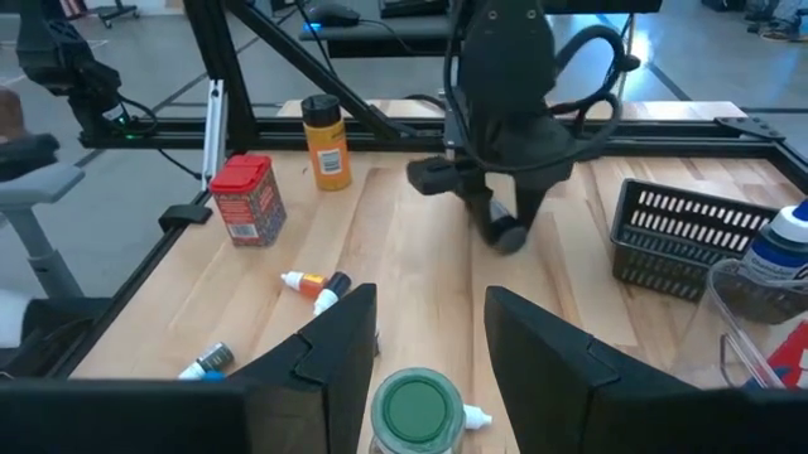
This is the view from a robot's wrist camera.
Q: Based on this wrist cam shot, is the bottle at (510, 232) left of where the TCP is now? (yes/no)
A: No
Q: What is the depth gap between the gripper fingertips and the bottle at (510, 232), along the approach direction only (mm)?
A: Approximately 286 millimeters.
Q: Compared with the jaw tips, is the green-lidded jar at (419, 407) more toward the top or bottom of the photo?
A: The green-lidded jar at (419, 407) is closer to the bottom edge than the jaw tips.
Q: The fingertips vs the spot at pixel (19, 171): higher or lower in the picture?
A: The fingertips are lower in the picture.
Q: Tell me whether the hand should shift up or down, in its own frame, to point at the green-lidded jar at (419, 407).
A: You'd move down.
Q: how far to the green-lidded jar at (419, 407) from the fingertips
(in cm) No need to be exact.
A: It's 11 centimeters.
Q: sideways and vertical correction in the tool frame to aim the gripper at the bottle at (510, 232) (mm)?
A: The gripper should go 98 millimeters to the right and 90 millimeters down.
